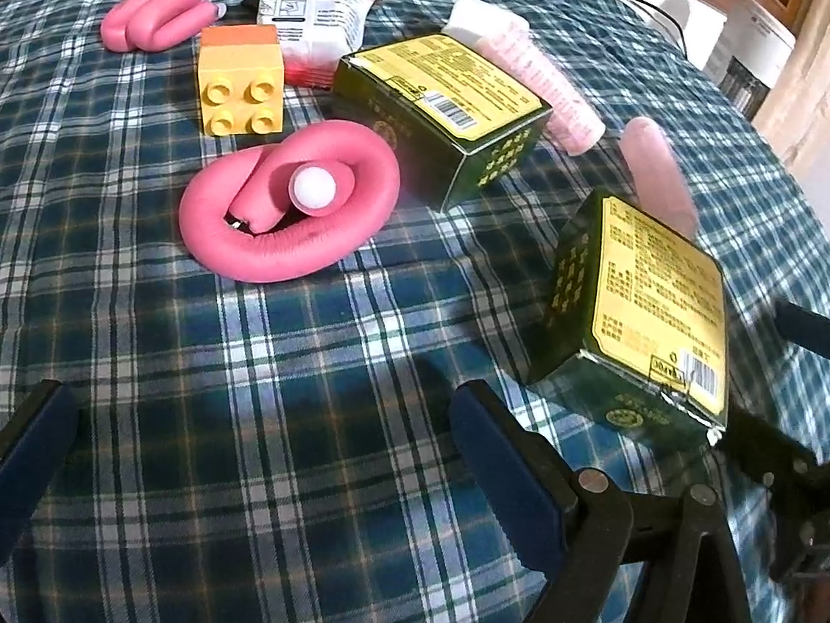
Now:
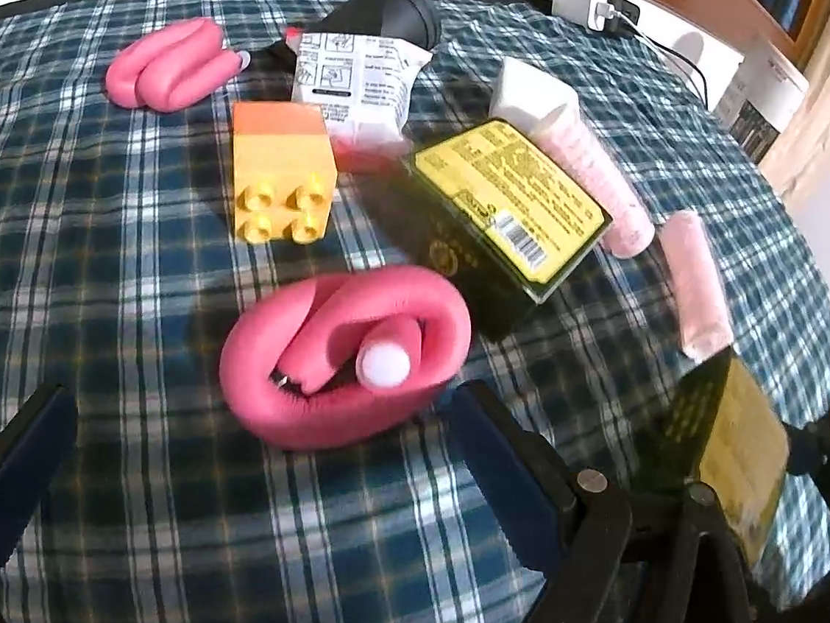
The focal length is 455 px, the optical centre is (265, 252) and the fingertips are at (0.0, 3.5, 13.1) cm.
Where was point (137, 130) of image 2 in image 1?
[127, 67]
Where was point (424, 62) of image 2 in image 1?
out of view
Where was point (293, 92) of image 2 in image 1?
[257, 22]
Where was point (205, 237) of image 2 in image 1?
[179, 135]
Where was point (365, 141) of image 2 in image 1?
[319, 58]
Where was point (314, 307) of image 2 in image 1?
[259, 162]
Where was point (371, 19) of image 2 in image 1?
out of view
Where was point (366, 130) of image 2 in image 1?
[320, 48]
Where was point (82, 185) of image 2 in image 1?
[78, 108]
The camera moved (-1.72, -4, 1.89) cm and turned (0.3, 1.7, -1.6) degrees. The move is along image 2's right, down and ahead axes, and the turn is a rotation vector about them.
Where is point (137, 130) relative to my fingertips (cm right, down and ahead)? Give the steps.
In image 1: (127, 67)
Lens distortion: too large to triangulate
Estimated depth ≈ 18.1 cm
Right of the camera ≈ -5.4 cm
Down from the camera ≈ -5.1 cm
Offset = (right, down, depth) - fingertips = (-5.4, -5.1, 18.1) - (0.0, 3.5, 13.1) = (-5.4, -8.6, 5.0) cm
Is that point where the fingertips would close? no
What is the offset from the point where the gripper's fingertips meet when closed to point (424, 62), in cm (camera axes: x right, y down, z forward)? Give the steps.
In image 1: out of view, so can't triangulate
Estimated depth ≈ 17.2 cm
Right of the camera ≈ 6.7 cm
Down from the camera ≈ -8.0 cm
Offset = (right, down, depth) - fingertips = (6.7, -8.0, 17.2) - (0.0, 3.5, 13.1) = (6.7, -11.5, 4.1) cm
Is that point where the fingertips would close? no
